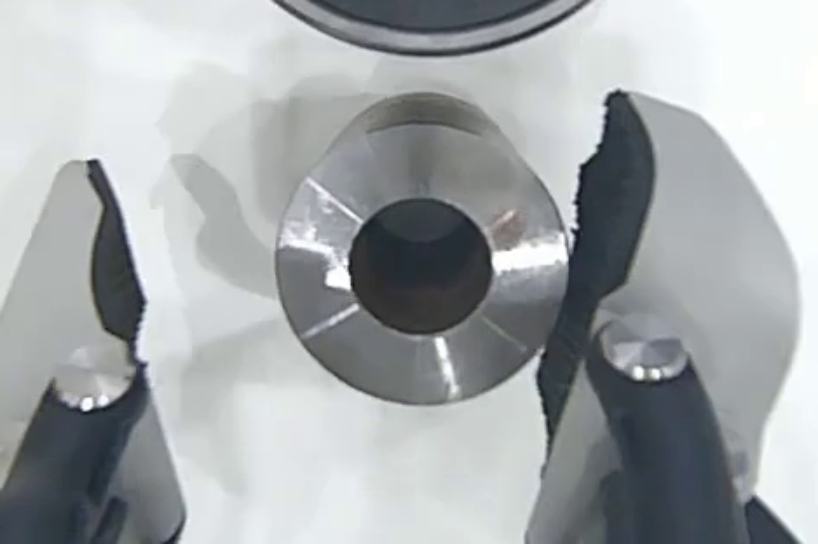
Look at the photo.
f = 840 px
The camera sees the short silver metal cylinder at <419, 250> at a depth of 11 cm.
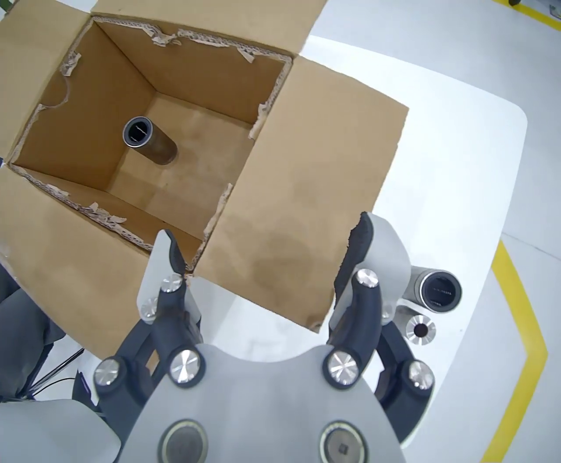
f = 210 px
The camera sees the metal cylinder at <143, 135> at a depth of 33 cm.
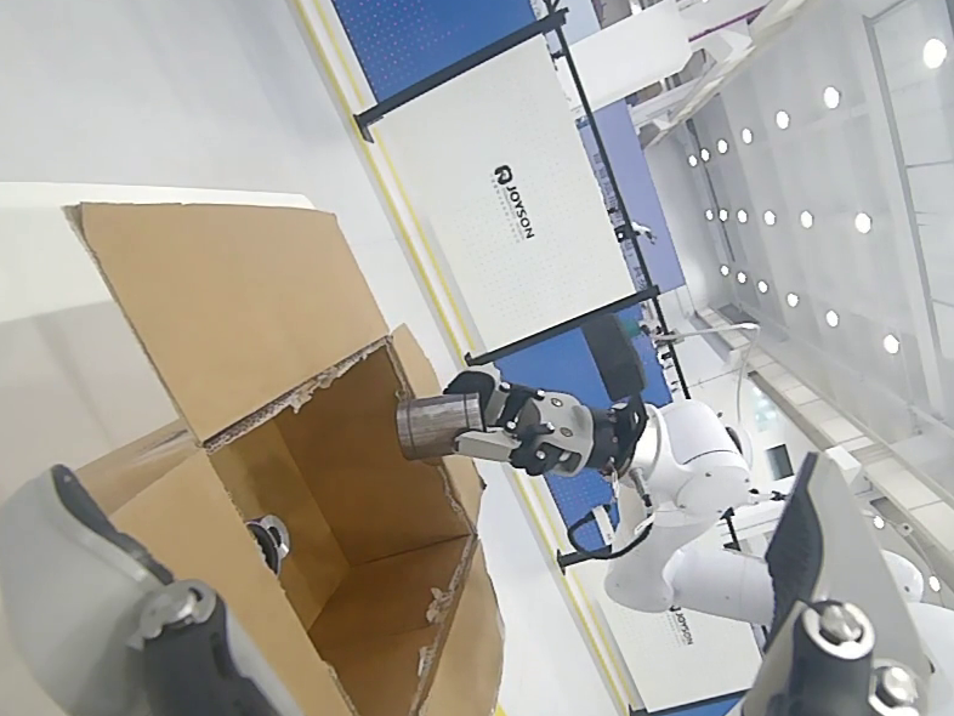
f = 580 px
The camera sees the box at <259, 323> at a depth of 35 cm.
